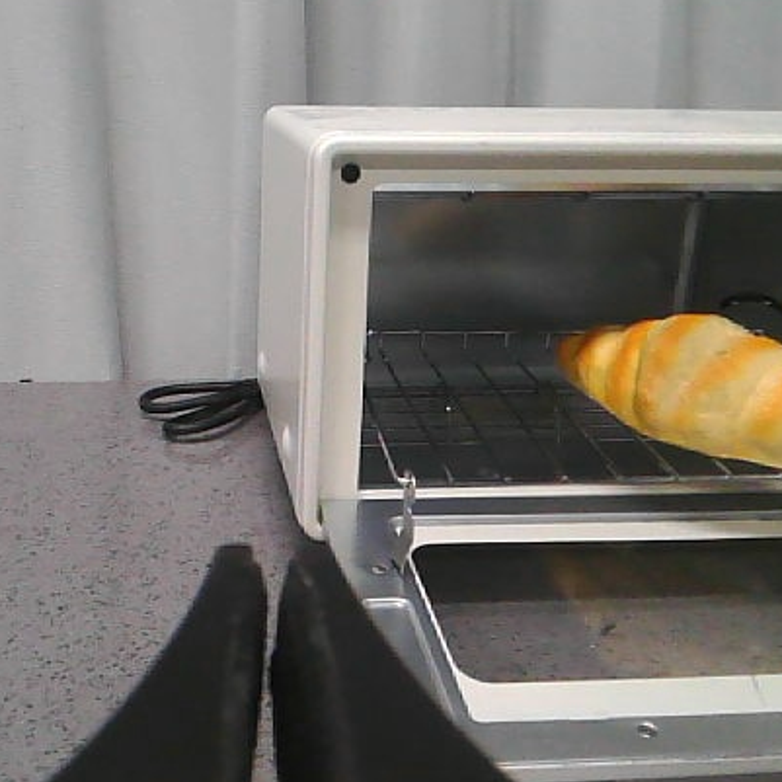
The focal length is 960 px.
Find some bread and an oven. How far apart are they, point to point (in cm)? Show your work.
Bread: pixel (712, 389), depth ≈ 39.6 cm
Oven: pixel (652, 623), depth ≈ 41.6 cm
Difference across the image ≈ 10.3 cm
Depth difference = 41.6 − 39.6 = 2.0 cm
Straight-line distance = √(difference across the image² + depth difference²) = √(10.3² + 2.0²) = 10.5 cm
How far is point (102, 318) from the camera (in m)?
0.696
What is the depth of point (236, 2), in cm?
63.8
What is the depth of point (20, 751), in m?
0.337
